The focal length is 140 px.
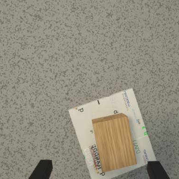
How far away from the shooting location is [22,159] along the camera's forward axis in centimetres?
25.0

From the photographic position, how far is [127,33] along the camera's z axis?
0.256m

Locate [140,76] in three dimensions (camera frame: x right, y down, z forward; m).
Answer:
(0.094, -0.023, 0.255)

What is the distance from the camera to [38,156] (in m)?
0.250

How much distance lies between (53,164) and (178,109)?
245 mm

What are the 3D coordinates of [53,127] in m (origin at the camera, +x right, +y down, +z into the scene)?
(-0.062, 0.065, 0.251)

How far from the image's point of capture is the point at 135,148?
0.764 ft

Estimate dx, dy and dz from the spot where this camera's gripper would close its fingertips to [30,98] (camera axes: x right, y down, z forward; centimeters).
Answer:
(-10.8, -4.7, 13.3)

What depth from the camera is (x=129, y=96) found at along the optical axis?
0.767ft

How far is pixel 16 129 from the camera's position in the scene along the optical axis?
250mm

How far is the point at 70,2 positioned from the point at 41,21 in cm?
6.1

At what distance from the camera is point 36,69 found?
0.827ft

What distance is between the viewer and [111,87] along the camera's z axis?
0.254 metres

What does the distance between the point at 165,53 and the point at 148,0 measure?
0.338ft

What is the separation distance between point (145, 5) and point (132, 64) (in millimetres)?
114

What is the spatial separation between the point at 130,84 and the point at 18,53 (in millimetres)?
203

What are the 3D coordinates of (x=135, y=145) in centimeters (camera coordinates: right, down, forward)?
(7.7, 9.4, 23.3)

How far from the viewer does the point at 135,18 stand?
25.7cm

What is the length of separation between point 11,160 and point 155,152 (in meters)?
0.253
